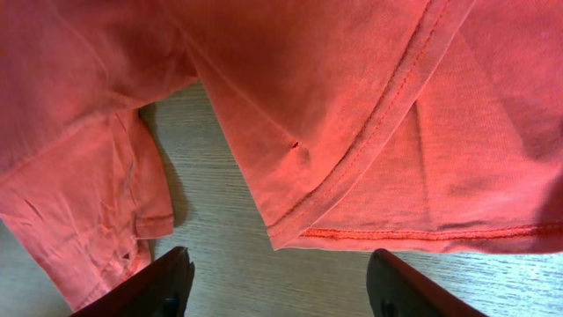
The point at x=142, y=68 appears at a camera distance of 181 millimeters.
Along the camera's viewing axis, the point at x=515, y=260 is 147 millimeters out.
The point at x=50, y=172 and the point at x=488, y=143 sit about 309 millimeters from each other.
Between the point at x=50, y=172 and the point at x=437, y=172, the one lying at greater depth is the point at x=50, y=172.
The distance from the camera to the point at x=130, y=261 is 236 millimeters.
